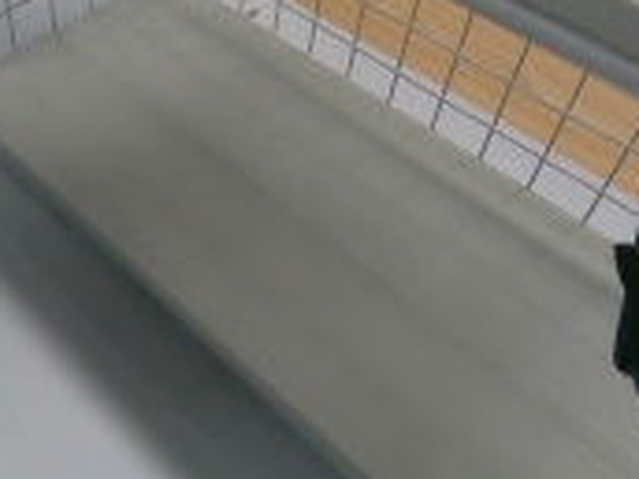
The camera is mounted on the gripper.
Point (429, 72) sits 18.0 inches from the camera.
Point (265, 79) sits 15.7 inches from the camera.
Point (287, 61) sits 16.1 inches from the camera.
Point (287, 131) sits 14.9 inches from the camera.
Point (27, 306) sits 12.3 inches from the camera.
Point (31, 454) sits 10.9 inches from the camera.
